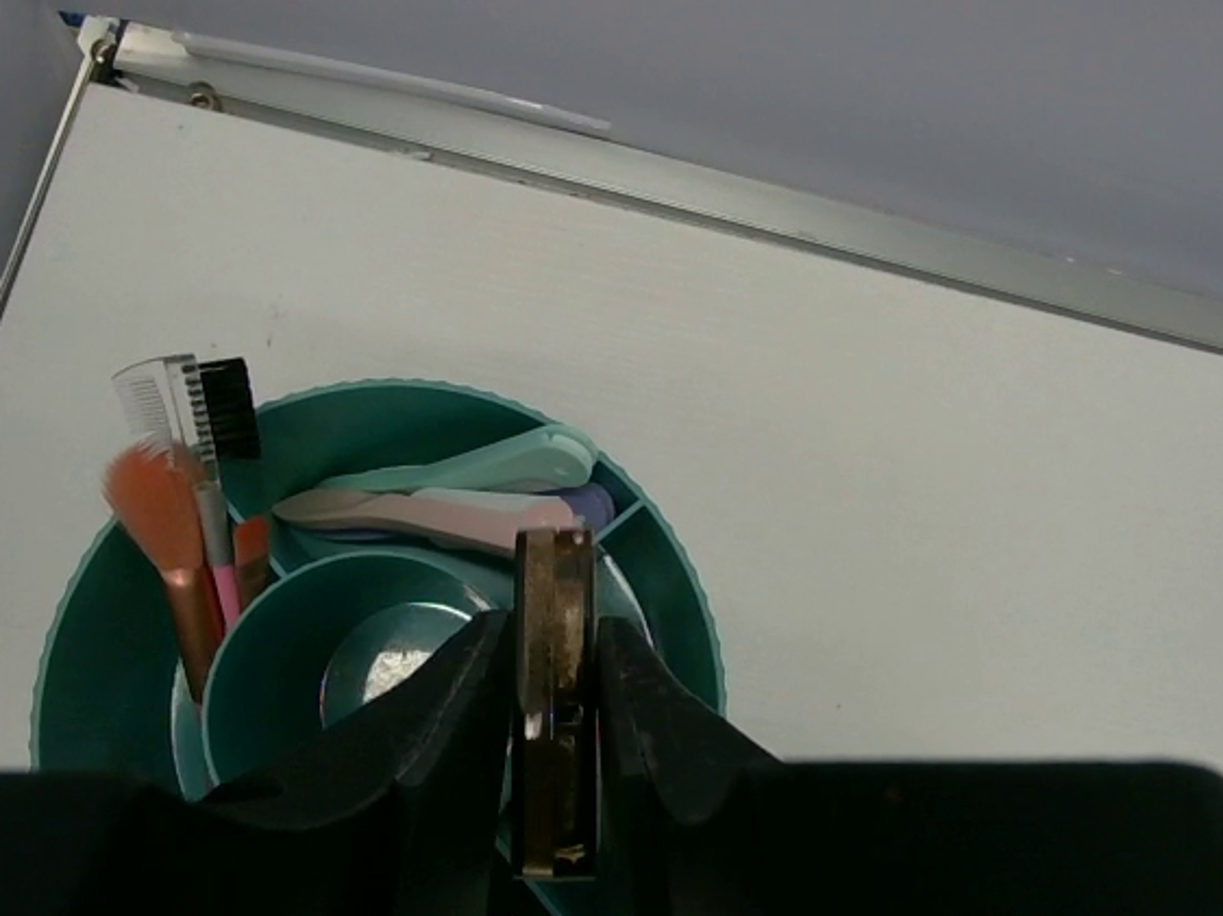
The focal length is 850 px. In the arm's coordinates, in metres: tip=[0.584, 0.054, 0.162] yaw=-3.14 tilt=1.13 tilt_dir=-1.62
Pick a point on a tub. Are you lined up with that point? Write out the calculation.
Tub: pixel (99, 632)
Where the gripper would land if lowered vertically: (554, 631)
Offset right in the image ≈ -0.099 m
Offset up in the image ≈ 0.003 m
Image right, in the arm's axes = (cos(yaw), sin(yaw)) = (cos(-3.14), sin(-3.14)) = (-1.000, -0.002)
Image up, in the arm's axes = (-sin(yaw), cos(yaw)) = (0.002, -1.000)
Move = offset right · image right + offset up · image up = -0.099 · (-1.000, -0.002) + 0.003 · (0.002, -1.000) = (0.099, -0.003) m
Target = tip + move = (0.584, 0.054) + (0.099, -0.003) = (0.683, 0.051) m
Distance to move = √(0.099² + (-0.003)²) = 0.099 m
Lined up (within 0.02 m)? 0.099 ≥ 0.02, so no
